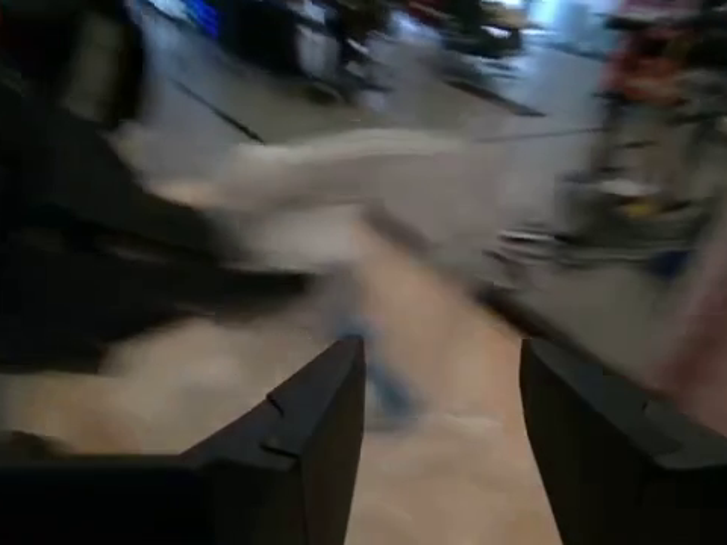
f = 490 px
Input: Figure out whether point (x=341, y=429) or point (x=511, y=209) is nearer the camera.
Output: Point (x=341, y=429).
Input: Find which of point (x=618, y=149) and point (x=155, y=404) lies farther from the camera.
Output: Point (x=618, y=149).
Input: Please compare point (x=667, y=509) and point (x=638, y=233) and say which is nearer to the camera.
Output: Point (x=667, y=509).
